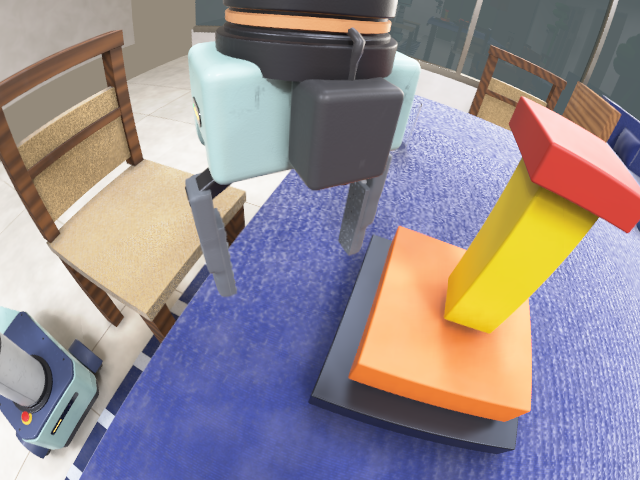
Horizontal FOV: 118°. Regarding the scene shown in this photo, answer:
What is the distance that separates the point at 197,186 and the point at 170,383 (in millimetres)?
243

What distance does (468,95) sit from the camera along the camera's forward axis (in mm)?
2684

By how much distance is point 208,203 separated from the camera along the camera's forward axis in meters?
0.129

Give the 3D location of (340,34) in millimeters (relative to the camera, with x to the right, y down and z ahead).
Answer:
(6, -62, 80)

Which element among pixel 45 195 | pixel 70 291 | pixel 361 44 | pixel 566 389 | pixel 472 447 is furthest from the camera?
pixel 70 291

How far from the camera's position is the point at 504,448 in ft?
0.723

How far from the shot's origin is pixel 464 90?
2.666m

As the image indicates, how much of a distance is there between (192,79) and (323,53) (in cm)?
5.5

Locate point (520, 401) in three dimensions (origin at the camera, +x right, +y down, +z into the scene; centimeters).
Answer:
(17.7, 14.2, 20.8)

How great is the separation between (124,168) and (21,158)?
130.8cm

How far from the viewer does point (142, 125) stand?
2053 millimetres

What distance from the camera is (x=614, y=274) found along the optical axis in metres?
0.459

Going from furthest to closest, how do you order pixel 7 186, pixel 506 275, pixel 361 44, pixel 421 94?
pixel 421 94 > pixel 7 186 > pixel 506 275 > pixel 361 44

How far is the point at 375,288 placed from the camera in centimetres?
33.9

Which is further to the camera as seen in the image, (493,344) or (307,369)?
(307,369)

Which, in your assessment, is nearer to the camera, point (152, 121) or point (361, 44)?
point (361, 44)

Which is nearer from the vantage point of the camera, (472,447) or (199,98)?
(199,98)

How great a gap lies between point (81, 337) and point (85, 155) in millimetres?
731

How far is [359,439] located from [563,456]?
10.76 inches

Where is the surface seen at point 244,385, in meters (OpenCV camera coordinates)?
(-0.076, 0.146, 0.282)

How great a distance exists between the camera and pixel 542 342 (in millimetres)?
344

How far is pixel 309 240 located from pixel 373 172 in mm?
318

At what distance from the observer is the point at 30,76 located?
42.4cm
